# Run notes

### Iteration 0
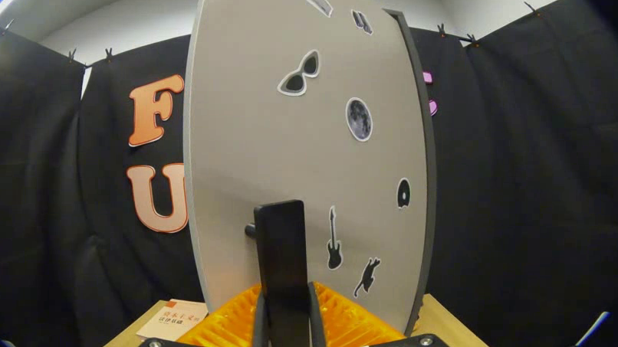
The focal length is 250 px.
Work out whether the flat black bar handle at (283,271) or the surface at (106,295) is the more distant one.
My answer is the surface at (106,295).

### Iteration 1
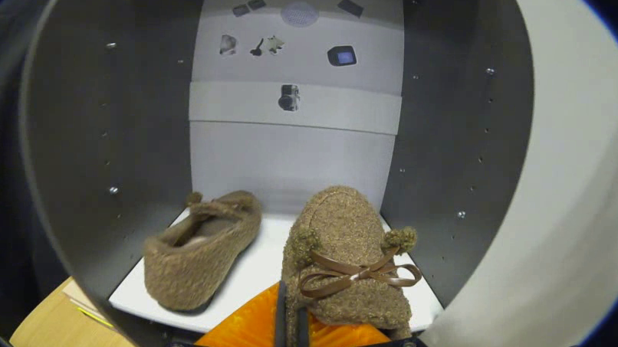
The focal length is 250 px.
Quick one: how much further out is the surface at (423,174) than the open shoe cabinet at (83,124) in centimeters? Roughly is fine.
The gap is 16 centimeters.
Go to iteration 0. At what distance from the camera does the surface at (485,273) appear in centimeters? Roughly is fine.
I'd estimate 88 centimeters.

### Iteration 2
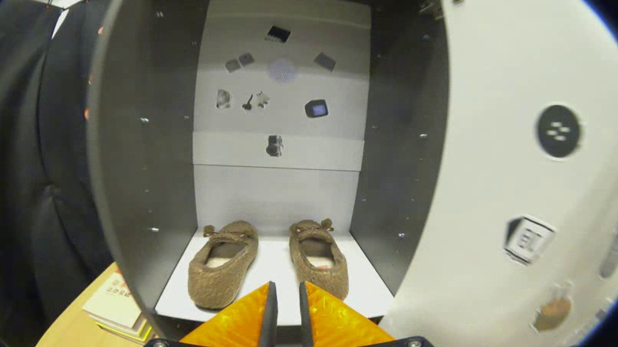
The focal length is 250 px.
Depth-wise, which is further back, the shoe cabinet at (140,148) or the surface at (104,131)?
It's the shoe cabinet at (140,148).
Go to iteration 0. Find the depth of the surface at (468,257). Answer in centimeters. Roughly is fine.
The camera is 90 centimeters from the surface at (468,257).
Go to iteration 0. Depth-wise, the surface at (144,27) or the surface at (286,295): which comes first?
The surface at (286,295) is the nearer one.
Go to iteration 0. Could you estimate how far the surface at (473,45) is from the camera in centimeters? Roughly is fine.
Somewhere near 88 centimeters.
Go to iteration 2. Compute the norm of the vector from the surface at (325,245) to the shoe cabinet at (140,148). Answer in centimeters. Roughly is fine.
Somewhere around 31 centimeters.
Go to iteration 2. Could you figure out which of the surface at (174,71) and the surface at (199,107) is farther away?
I think the surface at (199,107).
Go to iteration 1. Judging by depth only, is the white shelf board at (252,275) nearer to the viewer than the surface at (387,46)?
Yes
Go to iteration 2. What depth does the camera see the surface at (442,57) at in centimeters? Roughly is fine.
Maybe 23 centimeters.
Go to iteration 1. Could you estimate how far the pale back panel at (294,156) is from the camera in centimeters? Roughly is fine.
The camera is 41 centimeters from the pale back panel at (294,156).
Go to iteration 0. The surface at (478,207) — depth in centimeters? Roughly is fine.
Roughly 91 centimeters from the viewpoint.
